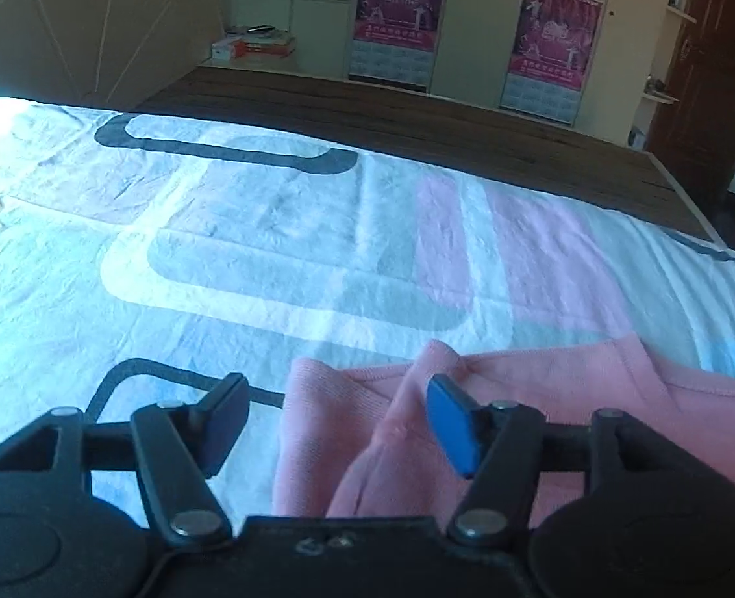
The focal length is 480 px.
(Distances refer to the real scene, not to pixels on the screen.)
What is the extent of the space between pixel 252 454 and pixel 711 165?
3.60 metres

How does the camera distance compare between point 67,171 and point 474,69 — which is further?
point 474,69

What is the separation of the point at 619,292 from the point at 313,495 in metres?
0.27

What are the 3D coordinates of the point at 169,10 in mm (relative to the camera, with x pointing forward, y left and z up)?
(1387, 697, 1016)

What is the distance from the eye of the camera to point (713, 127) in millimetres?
2476

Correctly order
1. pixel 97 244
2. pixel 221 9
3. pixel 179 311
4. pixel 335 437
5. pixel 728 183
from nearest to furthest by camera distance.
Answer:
1. pixel 335 437
2. pixel 179 311
3. pixel 97 244
4. pixel 221 9
5. pixel 728 183

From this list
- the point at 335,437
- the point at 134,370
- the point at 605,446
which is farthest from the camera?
the point at 134,370

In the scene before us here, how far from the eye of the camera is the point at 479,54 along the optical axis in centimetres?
205.1

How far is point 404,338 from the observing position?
0.868 ft

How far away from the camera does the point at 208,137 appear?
41.1cm

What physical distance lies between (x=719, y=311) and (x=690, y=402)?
5.22 inches

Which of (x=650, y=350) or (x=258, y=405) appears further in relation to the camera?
(x=650, y=350)

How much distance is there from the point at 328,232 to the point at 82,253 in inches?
6.61

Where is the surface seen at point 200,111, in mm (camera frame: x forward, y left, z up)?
(1411, 535, 602)

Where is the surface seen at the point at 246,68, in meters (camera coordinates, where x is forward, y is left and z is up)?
(1.835, 0.507, 0.971)

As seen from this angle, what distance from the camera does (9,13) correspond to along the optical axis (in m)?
0.69

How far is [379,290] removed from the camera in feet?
0.95

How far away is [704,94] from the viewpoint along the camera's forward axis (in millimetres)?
2348

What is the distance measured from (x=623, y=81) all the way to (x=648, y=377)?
240.9 centimetres

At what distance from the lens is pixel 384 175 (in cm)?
40.1

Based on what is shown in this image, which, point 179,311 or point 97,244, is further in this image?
point 97,244

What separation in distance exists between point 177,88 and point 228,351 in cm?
165.1

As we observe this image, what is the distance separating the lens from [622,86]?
2.05 meters
